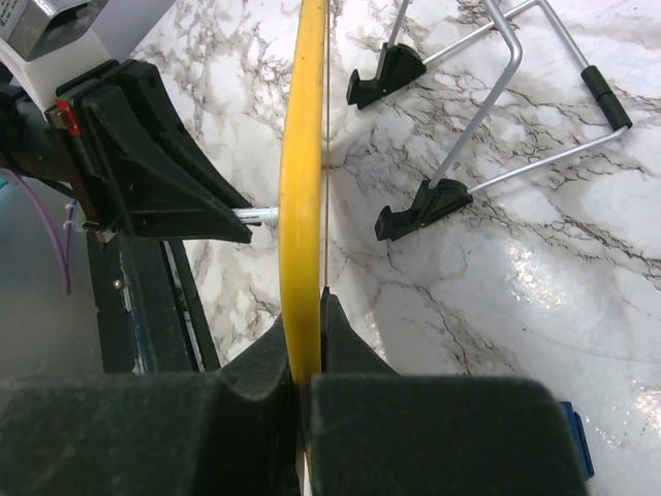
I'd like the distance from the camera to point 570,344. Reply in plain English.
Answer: Somewhere near 24.2 cm.
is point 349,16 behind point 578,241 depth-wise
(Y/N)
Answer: Y
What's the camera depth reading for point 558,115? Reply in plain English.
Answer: Around 28.9 cm.
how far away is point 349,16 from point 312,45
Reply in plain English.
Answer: ~41.1 cm
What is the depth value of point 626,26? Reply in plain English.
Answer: It's about 28.3 cm away.
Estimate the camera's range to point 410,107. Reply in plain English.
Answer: Point 410,107 sits about 35.8 cm away.
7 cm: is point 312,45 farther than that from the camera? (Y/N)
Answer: Y
